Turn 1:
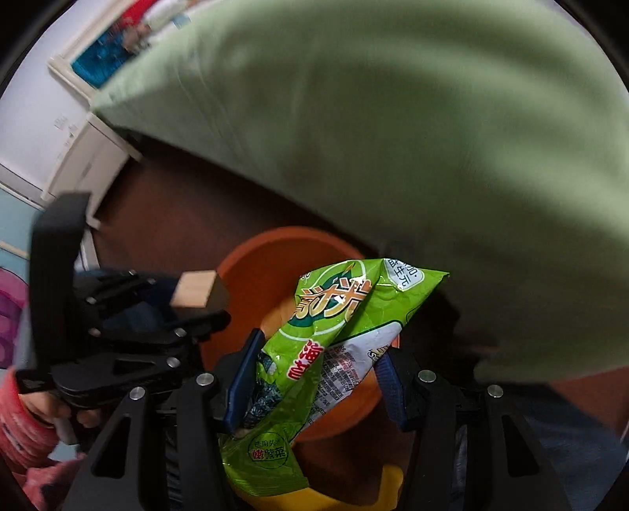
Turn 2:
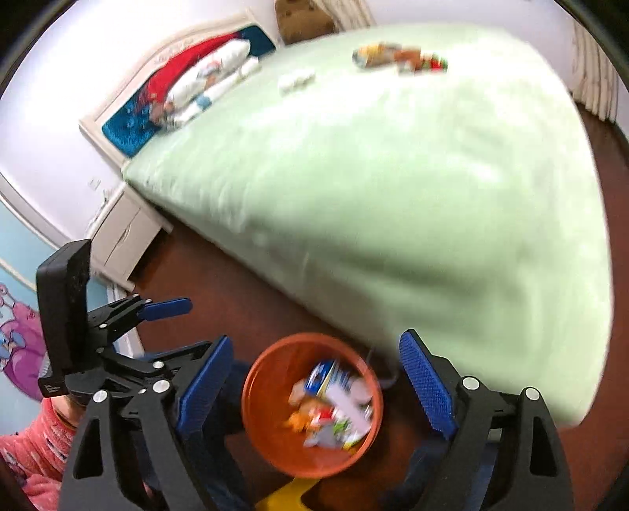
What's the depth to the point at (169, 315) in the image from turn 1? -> about 130 millimetres
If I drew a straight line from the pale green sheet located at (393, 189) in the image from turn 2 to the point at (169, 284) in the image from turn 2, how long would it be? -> about 1320 millimetres
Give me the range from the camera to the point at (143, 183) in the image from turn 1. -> about 945 millimetres
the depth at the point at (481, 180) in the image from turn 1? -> about 94 millimetres
